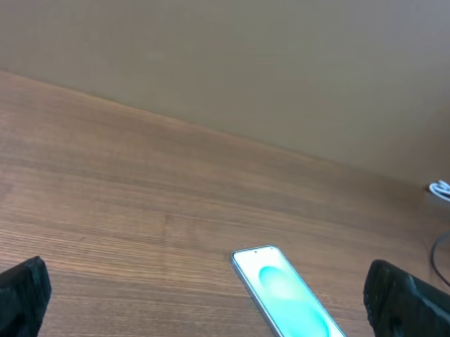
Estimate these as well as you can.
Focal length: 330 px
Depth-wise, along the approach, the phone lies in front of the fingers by fifteen centimetres.
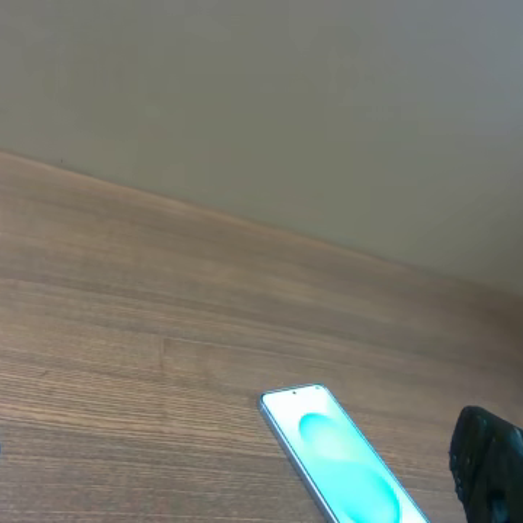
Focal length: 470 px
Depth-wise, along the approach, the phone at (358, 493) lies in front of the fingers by fifteen centimetres.
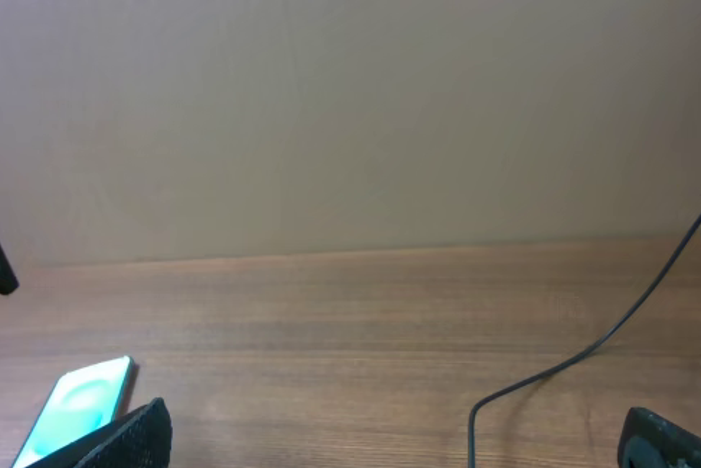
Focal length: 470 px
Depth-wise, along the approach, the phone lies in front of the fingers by twenty-five centimetres.
